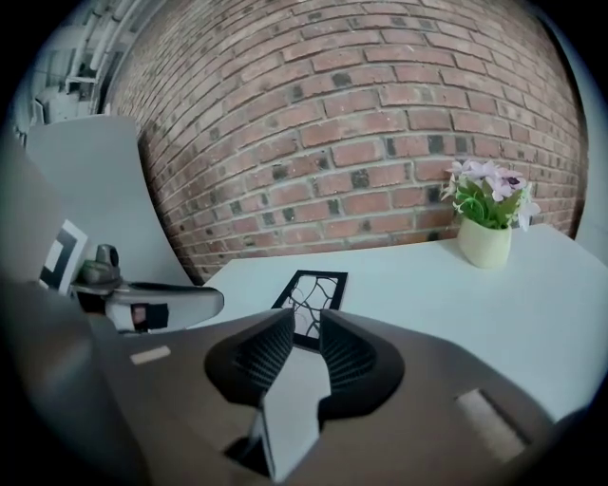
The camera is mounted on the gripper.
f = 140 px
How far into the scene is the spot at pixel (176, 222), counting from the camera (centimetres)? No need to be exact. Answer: 52 centimetres
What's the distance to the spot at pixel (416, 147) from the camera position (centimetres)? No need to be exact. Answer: 23 centimetres
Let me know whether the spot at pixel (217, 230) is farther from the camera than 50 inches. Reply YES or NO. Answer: NO
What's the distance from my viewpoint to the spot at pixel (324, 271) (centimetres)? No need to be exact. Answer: 30 centimetres
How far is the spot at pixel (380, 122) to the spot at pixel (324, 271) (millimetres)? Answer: 339 millimetres
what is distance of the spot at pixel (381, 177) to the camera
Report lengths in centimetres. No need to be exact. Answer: 28 centimetres
